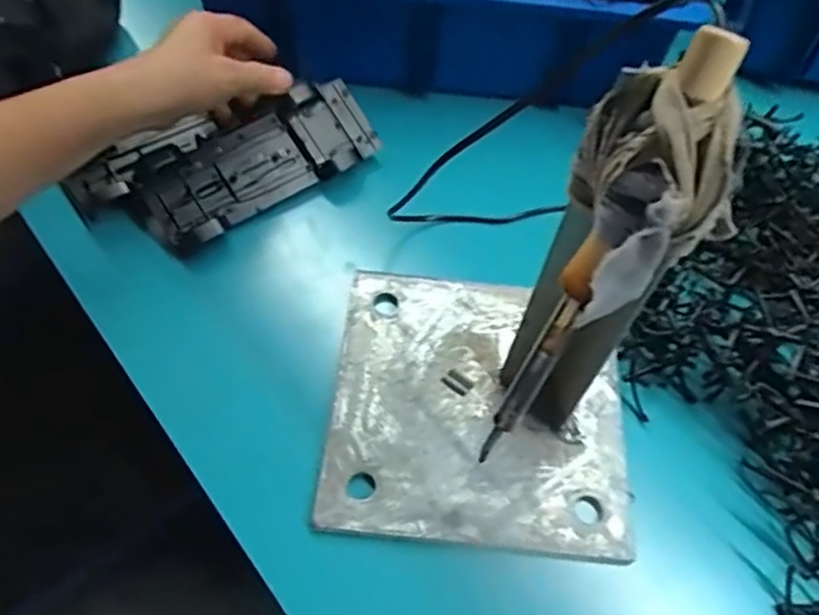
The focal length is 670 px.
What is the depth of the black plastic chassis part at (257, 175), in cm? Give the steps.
Edges: (142, 216), (362, 110)
Actual span ≈ 19.9 cm
Apparent span = sqrt((362 - 142)^2 + (216 - 110)^2) = 244 px
Depth = focal length * actual span / apparent span = 670 * 19.9 / 244 = 54.6 cm
